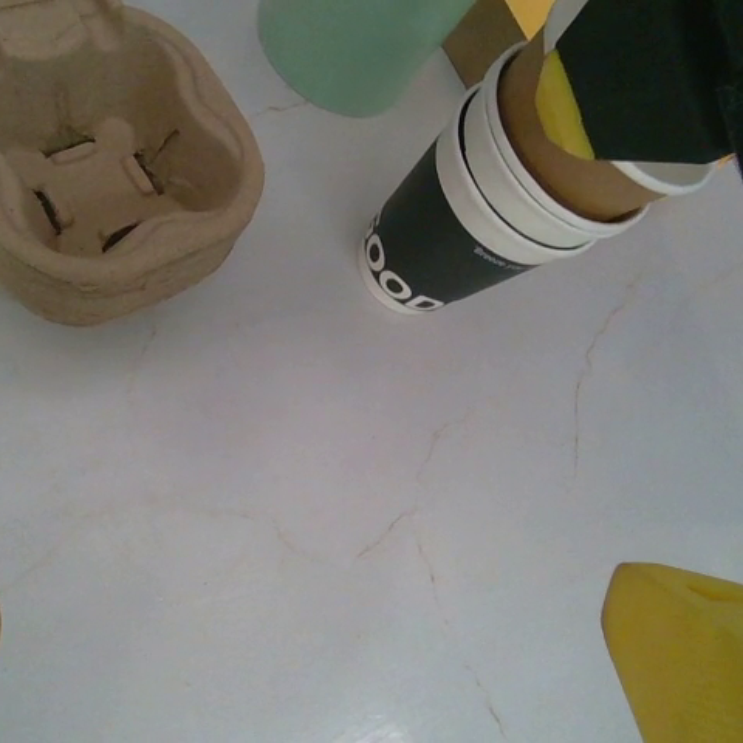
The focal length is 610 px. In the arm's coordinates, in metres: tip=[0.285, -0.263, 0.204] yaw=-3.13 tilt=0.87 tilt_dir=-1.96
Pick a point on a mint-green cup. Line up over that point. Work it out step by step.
Mint-green cup: at (358, 47)
Where the gripper would land: (116, 586)
Offset right in the image ≈ 0.097 m
Offset up in the image ≈ 0.277 m
Image right, in the arm's axes = (cos(yaw), sin(yaw)) = (cos(-3.13), sin(-3.13)) = (-1.000, -0.012)
Image up, in the arm's axes = (-sin(yaw), cos(yaw)) = (0.012, -1.000)
Move = offset right × image right + offset up × image up = 0.097 × (-1.000, -0.012) + 0.277 × (0.012, -1.000) = (-0.094, -0.278) m
Target = tip + move = (0.285, -0.263) + (-0.094, -0.278) = (0.191, -0.541) m
Length of the move = √((-0.094)² + (-0.278)²) = 0.293 m
Lined up before the move (within 0.02 m)? 0.293 ≥ 0.02, so no
